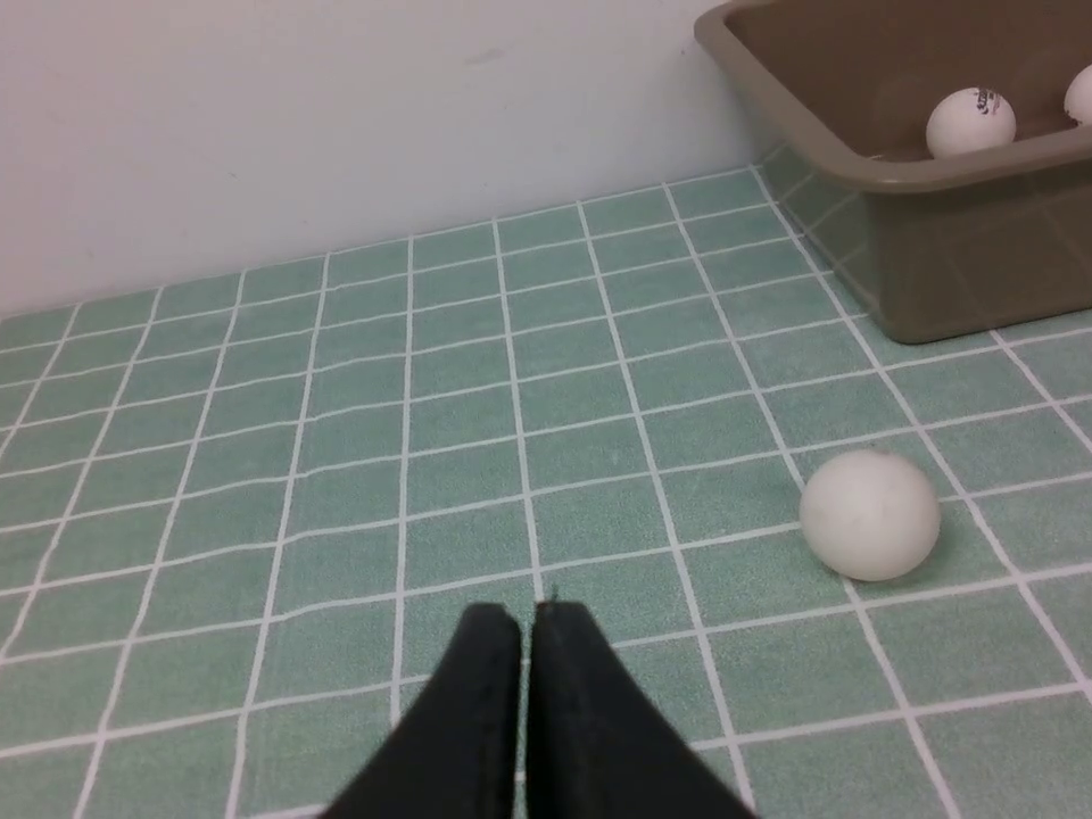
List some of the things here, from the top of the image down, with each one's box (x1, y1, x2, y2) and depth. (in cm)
white ball: [926, 88, 1016, 158]; 47.6 cm
white ball: [800, 449, 941, 581]; 30.3 cm

